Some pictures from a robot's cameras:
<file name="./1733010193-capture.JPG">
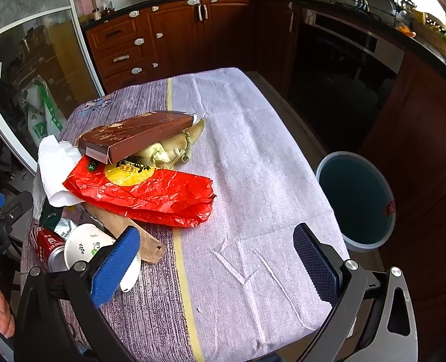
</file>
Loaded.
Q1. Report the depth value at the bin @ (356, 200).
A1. 411 millimetres, roughly.

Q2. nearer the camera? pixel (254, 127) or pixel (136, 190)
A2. Pixel (136, 190) is the nearer one.

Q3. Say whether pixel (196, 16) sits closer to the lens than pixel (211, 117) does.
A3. no

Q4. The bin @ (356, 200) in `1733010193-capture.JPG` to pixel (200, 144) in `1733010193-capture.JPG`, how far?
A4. About 430 millimetres, straight-line.

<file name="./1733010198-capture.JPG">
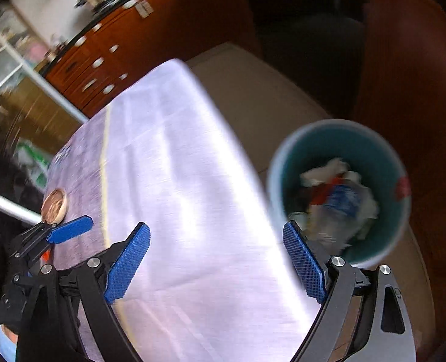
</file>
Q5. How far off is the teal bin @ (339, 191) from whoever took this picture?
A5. 300 millimetres or so.

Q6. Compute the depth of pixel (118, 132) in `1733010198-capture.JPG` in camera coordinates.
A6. It's 342 millimetres away.

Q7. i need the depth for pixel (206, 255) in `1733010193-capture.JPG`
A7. Around 217 millimetres.

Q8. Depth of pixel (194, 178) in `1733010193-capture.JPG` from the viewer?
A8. About 252 millimetres.

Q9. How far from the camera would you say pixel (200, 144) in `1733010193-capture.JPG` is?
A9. Around 322 millimetres.

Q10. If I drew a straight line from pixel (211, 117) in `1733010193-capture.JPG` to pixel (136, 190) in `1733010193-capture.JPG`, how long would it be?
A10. My estimate is 220 millimetres.

